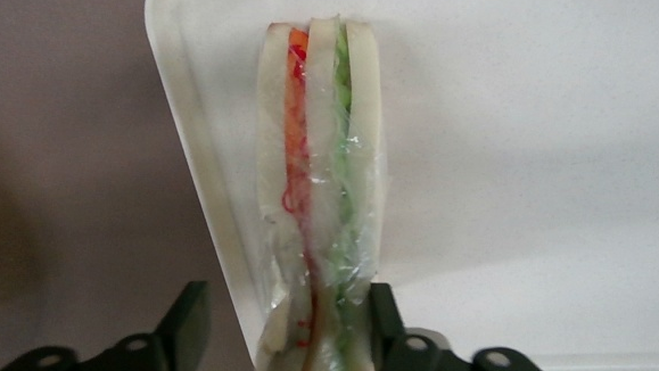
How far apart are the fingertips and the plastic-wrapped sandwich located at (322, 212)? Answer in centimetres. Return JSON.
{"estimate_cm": 4.0}
